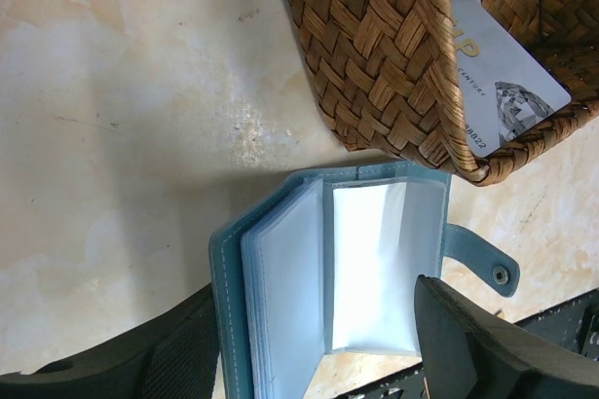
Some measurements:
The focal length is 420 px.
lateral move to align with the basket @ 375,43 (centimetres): right by 1.5
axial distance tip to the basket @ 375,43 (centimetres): 4.5
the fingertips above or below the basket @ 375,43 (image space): below
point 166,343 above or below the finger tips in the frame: below
